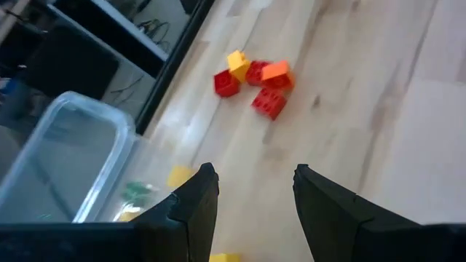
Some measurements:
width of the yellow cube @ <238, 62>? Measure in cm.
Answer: About 3.1 centimeters.
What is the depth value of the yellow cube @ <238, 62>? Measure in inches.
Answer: About 12.9 inches.
